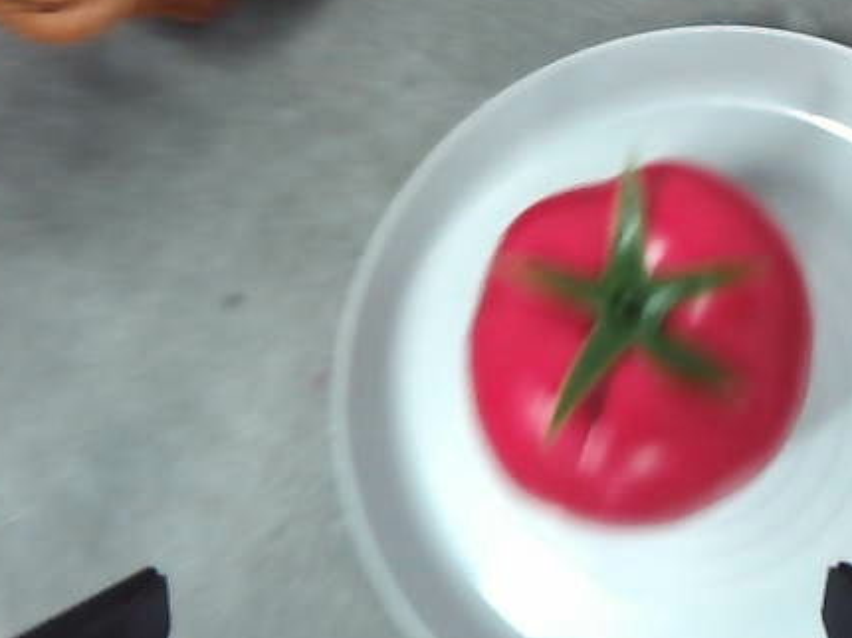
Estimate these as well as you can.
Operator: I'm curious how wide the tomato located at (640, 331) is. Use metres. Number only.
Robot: 0.073
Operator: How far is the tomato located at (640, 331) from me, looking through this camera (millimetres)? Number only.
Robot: 175
